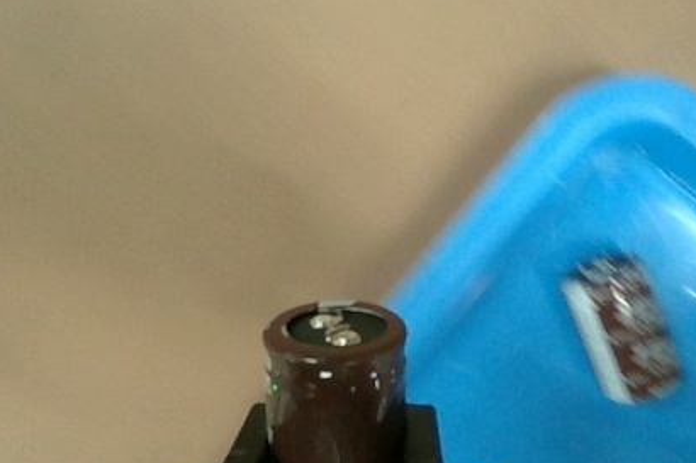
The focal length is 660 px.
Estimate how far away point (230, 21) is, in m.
0.259
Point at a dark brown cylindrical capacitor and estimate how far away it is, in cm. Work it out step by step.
Pixel: (336, 414)
Opposite edges: (275, 457), (403, 457)
Span in pixels = 403 - 275 = 128 px
Physical span ~ 2.6 cm
Distance from the camera = focal length * physical span / span in pixels = 660 * 2.6 / 128 = 13.4 cm
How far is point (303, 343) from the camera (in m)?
0.129
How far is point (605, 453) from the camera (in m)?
0.262
